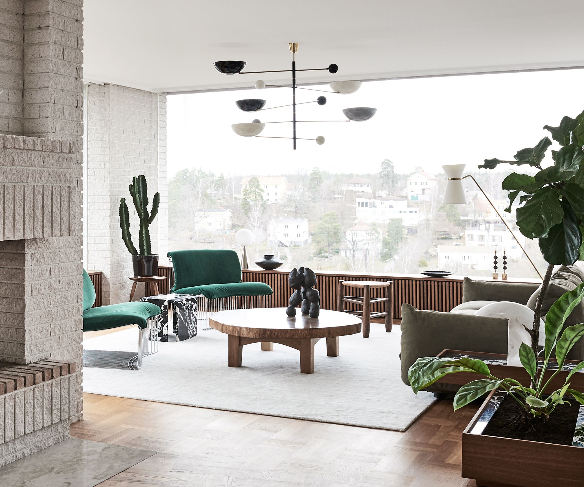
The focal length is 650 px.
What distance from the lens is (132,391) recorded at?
4.44 meters

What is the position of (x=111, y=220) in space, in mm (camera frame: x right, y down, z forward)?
(-2156, -274, 7801)

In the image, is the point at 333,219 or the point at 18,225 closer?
the point at 18,225

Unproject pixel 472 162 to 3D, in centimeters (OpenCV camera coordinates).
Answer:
(203, -90, 734)

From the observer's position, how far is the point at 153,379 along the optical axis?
478 cm

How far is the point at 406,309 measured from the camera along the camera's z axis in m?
4.18

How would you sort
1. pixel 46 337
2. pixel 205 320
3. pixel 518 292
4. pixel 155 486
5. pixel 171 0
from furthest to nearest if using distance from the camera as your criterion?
1. pixel 205 320
2. pixel 518 292
3. pixel 171 0
4. pixel 46 337
5. pixel 155 486

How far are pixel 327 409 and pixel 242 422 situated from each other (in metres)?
0.55

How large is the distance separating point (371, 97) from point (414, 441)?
5049 millimetres

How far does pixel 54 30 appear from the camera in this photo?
140 inches

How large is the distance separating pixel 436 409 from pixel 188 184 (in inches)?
216

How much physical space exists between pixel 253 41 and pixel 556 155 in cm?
380

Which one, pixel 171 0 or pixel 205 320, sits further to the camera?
pixel 205 320

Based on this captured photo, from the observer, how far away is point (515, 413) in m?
3.05

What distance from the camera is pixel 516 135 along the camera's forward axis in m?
7.09

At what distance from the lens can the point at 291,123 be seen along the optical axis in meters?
7.95

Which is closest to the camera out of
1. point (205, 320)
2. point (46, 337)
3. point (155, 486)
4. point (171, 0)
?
point (155, 486)

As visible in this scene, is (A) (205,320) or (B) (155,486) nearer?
(B) (155,486)

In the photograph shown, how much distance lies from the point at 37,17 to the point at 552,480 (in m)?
3.39

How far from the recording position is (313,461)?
3.18 m

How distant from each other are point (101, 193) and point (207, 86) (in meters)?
1.84

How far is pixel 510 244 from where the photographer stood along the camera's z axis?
7230mm

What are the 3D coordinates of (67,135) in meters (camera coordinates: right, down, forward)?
(-1.27, -0.61, 3.71)
